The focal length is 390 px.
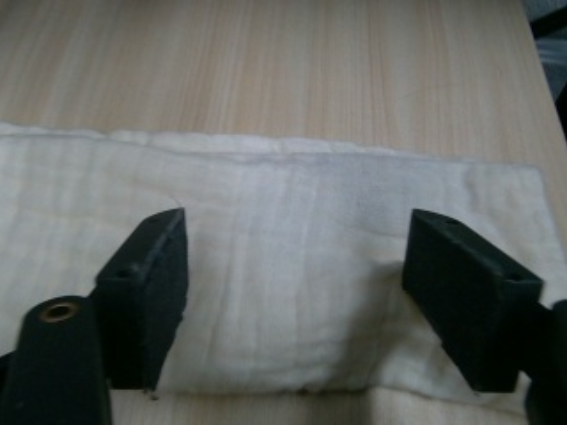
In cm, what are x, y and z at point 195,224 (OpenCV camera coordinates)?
(-3.0, 0.4, 12.9)

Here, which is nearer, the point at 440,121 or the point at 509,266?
the point at 509,266

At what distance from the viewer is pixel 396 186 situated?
14.2cm

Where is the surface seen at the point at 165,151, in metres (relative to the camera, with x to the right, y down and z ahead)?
(-0.044, -0.023, 0.140)

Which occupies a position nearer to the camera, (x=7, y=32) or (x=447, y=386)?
(x=447, y=386)

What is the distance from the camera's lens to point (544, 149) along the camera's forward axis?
0.157 meters

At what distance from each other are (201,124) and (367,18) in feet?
0.318

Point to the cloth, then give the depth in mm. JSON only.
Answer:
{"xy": [243, 231], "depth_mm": 129}

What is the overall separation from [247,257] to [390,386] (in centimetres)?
5.7

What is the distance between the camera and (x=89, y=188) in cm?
13.1

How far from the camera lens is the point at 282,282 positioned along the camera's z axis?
4.84 inches

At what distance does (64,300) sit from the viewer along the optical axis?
0.205ft

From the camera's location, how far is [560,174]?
0.152 m

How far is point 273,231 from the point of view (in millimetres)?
130

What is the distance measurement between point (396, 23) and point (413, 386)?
6.11 inches

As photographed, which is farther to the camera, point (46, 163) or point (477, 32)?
point (477, 32)

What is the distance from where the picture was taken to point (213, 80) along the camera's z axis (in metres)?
0.157

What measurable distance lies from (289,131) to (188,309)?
0.075m
